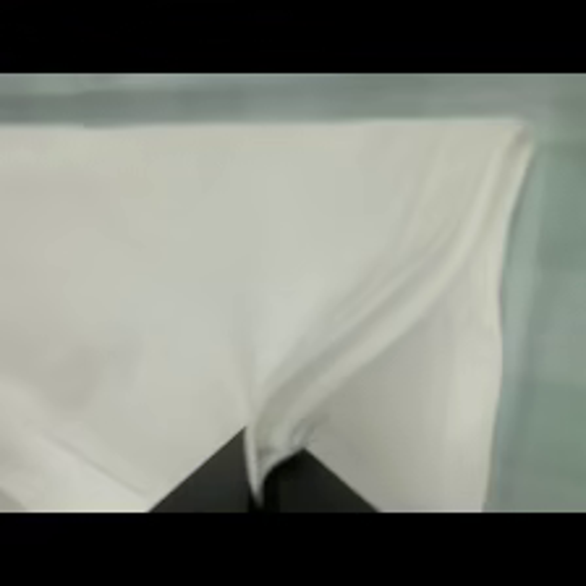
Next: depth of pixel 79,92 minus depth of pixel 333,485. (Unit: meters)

0.149 m.

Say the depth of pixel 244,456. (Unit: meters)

0.167 m.

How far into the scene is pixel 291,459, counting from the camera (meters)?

0.164 m.

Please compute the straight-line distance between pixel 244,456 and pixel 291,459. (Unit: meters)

0.013 m.

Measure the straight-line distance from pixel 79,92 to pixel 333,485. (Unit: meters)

0.238 m.

